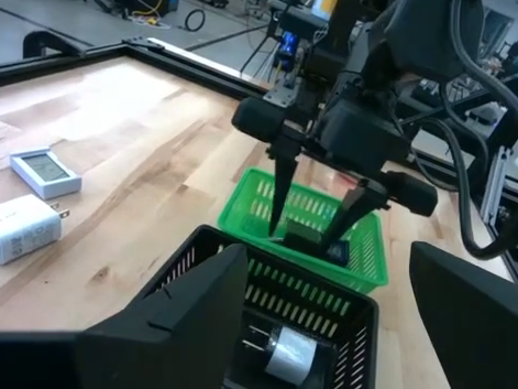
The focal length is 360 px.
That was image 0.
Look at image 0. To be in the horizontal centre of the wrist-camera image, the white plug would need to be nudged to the right.
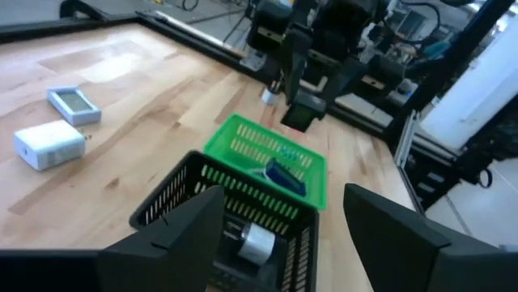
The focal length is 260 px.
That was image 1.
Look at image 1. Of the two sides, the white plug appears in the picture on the left.
